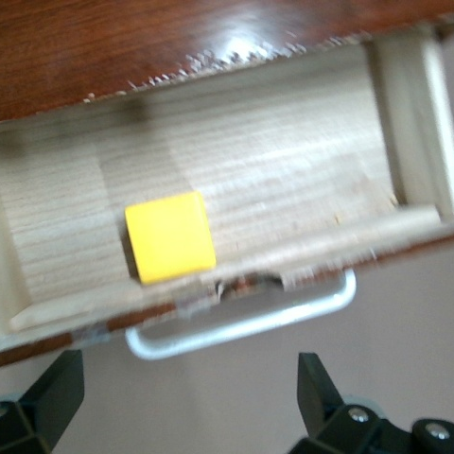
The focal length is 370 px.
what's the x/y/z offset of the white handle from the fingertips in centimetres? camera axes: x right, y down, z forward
(-3.1, 3.5, 12.8)
